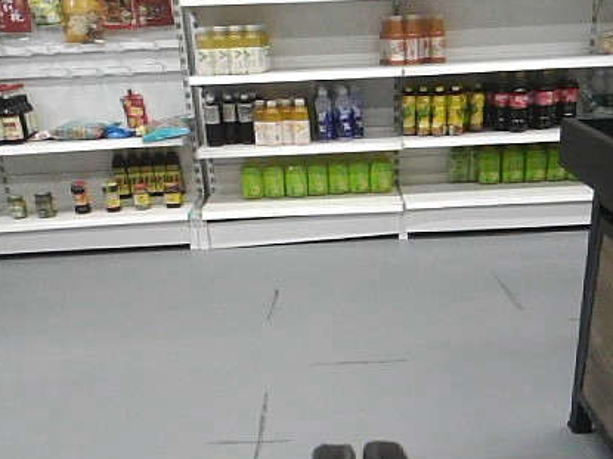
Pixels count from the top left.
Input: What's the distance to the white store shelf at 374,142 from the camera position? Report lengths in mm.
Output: 3170 millimeters
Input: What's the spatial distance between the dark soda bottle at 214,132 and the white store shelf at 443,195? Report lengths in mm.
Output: 1058 millimeters
